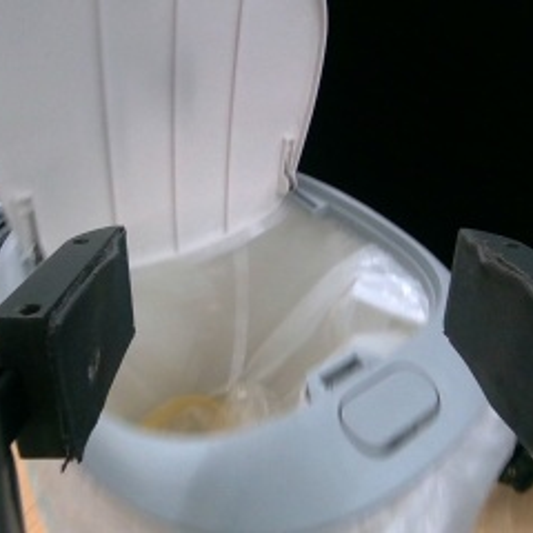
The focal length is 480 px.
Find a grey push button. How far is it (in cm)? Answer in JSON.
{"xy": [389, 405], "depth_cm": 16.7}
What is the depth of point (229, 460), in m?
0.144
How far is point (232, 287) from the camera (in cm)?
29.0
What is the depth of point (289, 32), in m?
0.231
